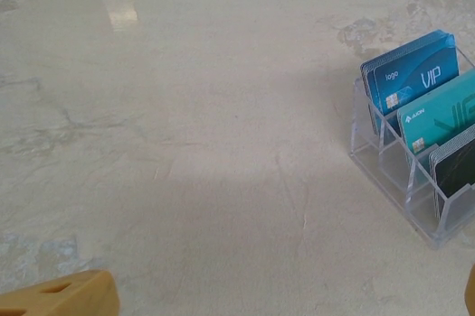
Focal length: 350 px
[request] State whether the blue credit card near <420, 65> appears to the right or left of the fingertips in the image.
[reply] right
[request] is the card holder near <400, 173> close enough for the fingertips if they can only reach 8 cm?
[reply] no
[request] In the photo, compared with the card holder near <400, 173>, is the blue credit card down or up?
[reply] up
